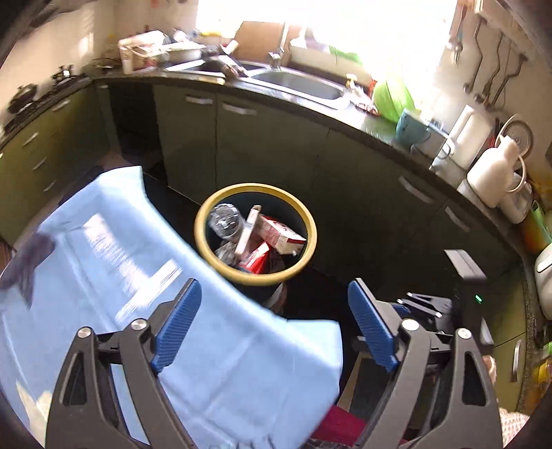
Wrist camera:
how much further is the spot at <430, 252> than the spot at <159, 230> from the cam
Round it.
32 cm

Depth check: is the spot at <299, 226> in front of the spot at <345, 170> from the camera's point of view? True or false?
true

Need to know if the spot at <371, 187> is further from the camera than the spot at <166, 372>. True or false?
true

What's the camera's distance to the spot at <369, 75>? Round it.
75 cm

Report the point-to-point distance between the spot at <430, 252> and the spot at <299, 226>. Round it.
55 cm

